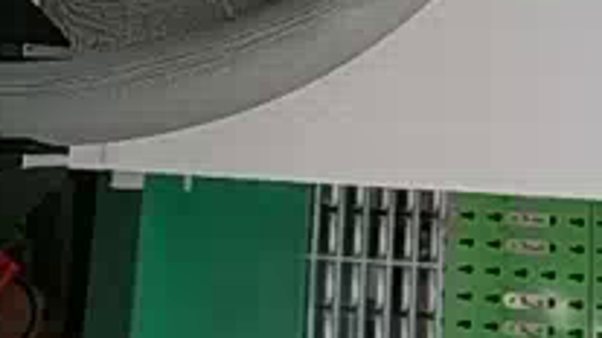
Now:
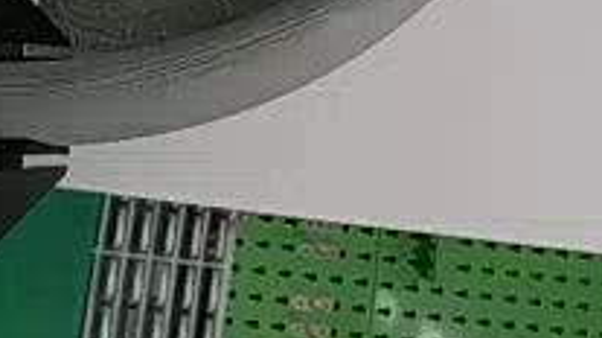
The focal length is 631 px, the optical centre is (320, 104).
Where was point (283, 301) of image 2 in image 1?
[494, 299]
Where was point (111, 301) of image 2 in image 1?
[330, 305]
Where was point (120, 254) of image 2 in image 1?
[335, 259]
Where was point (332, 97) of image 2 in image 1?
out of view
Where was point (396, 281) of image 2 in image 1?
out of view
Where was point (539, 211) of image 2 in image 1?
out of view
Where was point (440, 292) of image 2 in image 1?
out of view
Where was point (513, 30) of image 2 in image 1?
out of view
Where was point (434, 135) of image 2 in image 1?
out of view
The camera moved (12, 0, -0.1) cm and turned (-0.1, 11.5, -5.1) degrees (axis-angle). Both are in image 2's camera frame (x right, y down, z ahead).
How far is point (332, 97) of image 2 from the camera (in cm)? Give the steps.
Same point in image 1: out of view, so can't triangulate
Depth ≈ 36.8 cm
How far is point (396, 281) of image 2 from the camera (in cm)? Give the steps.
Same point in image 1: out of view, so can't triangulate
Depth ≈ 118.8 cm
